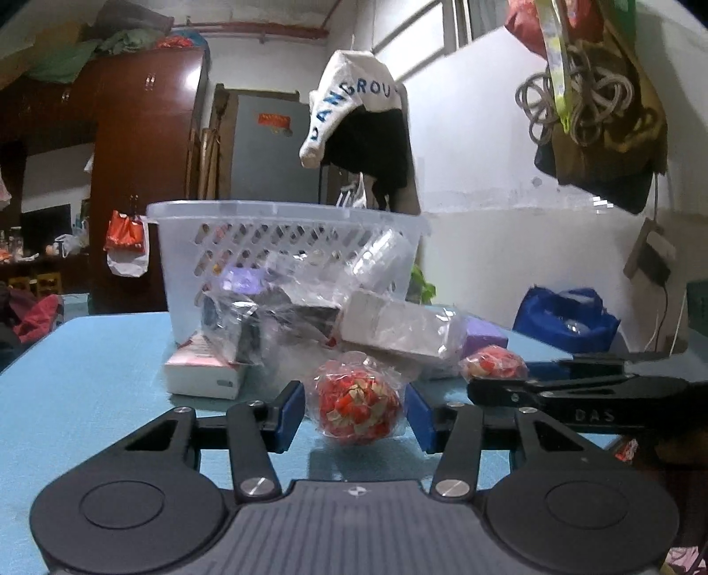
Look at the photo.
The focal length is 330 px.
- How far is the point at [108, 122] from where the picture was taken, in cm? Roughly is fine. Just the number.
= 161
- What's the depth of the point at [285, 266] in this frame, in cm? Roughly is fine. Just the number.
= 29
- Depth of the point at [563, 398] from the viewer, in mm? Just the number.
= 134
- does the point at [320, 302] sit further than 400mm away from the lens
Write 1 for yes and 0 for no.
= 0
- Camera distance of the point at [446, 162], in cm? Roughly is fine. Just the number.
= 113
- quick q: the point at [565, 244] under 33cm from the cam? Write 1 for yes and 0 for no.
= 0
